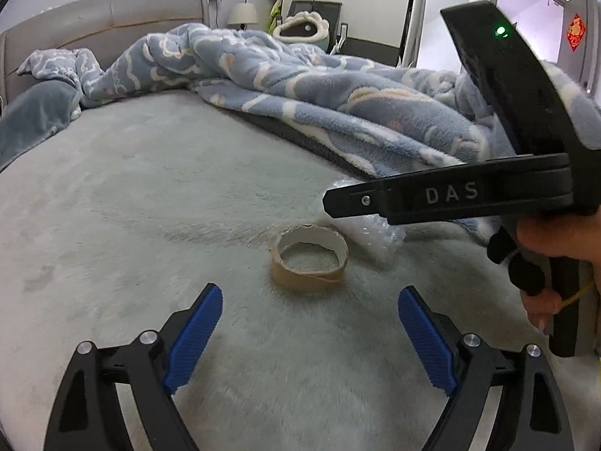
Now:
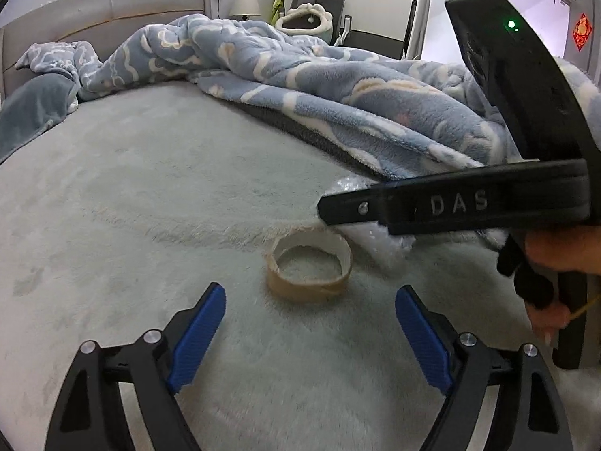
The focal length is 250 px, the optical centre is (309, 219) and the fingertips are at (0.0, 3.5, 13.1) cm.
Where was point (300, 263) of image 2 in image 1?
[301, 257]
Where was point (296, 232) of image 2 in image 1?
[297, 229]
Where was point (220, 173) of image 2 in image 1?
[223, 178]
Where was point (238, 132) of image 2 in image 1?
[240, 139]
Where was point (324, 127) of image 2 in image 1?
[321, 134]
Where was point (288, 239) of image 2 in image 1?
[289, 235]
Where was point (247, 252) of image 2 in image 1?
[252, 248]
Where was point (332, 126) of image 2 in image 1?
[329, 133]
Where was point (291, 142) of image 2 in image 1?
[290, 149]
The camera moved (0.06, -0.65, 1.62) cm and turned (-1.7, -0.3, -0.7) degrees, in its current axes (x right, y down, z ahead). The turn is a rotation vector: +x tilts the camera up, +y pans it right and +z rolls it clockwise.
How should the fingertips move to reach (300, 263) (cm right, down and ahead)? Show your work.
Match in image 1: (301, 257)
Lens distortion: small
Without the rotation = (301, 257) rotated by (1.7, 0.3, 0.7) degrees = (302, 249)
Shift in y = 249 - 263 = -14 px
Pixels from centre = 249 - 219 = 30 px
Depth = (focal length × move down - pixels from centre × move ahead) / shift = (250 × (-0.65) - 30 × 1.62) / (-14) = (-162.5 - 48.6) / (-14) = -211.1 / (-14) = 15.1 cm
Right of the camera = (x - centre x) × depth / focal length = (300 - 309) × 15.1 / 250 = -0.5 cm
Down from the camera = (y - centre y) × depth / focal length = (263 - 219) × 15.1 / 250 = 2.7 cm
From the fingertips = (right, down, depth) - fingertips = (-0.5, 2.7, 15.1) - (0.0, 3.5, 13.1) = (-0.5, -0.8, 2.0) cm
Is that point where the fingertips would close? no
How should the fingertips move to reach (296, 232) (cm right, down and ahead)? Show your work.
Match in image 1: (297, 229)
Lens distortion: small
Without the rotation = (297, 229) rotated by (1.7, 0.3, 0.7) degrees = (298, 221)
Shift in y = 221 - 232 = -11 px
Pixels from centre = 221 - 219 = 2 px
Depth = (focal length × move down - pixels from centre × move ahead) / shift = (250 × (-0.65) - 2 × 1.62) / (-11) = (-162.5 - 3.24) / (-11) = -165.74 / (-11) = 15.1 cm
Right of the camera = (x - centre x) × depth / focal length = (296 - 309) × 15.1 / 250 = -0.8 cm
Down from the camera = (y - centre y) × depth / focal length = (232 - 219) × 15.1 / 250 = 0.8 cm
From the fingertips = (right, down, depth) - fingertips = (-0.8, 0.8, 15.1) - (0.0, 3.5, 13.1) = (-0.8, -2.7, 2.0) cm
Is that point where the fingertips would close? no
